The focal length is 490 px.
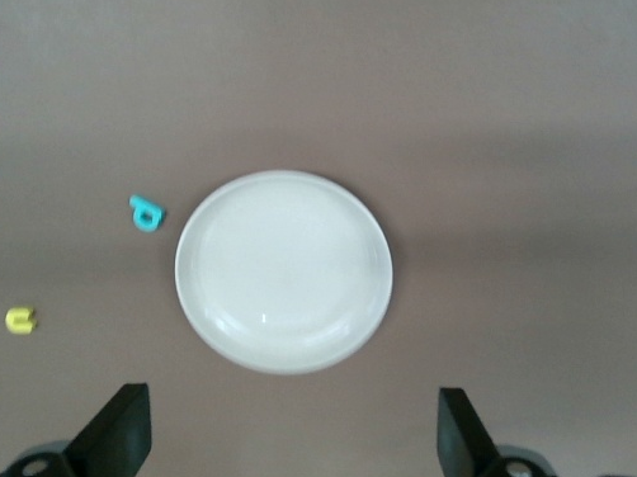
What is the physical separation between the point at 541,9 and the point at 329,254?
278mm

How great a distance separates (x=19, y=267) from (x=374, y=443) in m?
0.406

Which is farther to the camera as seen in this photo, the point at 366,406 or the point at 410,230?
the point at 366,406

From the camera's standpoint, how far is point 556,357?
1.620 ft

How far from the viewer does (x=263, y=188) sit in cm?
43.8

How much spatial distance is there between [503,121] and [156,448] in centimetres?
49.5

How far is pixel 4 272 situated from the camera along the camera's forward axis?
48.9cm

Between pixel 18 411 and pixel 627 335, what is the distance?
643 millimetres

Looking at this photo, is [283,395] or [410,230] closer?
[410,230]

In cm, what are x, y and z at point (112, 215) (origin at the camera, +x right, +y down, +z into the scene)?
(-19.4, -2.2, 46.5)

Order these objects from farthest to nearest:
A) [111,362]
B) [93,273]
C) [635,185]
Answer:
[111,362]
[93,273]
[635,185]

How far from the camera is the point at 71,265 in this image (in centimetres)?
48.4

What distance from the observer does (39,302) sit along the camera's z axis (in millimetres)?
499

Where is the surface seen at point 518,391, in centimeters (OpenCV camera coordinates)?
(20.7, 15.8, 50.8)

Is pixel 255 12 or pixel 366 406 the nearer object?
pixel 255 12

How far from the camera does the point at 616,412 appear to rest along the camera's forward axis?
1.677ft

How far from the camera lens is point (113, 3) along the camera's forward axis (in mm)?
404

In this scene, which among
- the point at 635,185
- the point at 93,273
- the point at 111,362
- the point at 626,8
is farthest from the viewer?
the point at 111,362

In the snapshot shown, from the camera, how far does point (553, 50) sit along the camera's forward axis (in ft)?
1.318

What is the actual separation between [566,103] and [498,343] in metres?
0.238

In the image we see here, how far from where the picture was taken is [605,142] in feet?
1.394

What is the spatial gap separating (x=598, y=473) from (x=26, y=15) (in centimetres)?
71.9

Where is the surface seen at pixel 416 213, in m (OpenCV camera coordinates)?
(0.091, -0.023, 0.453)
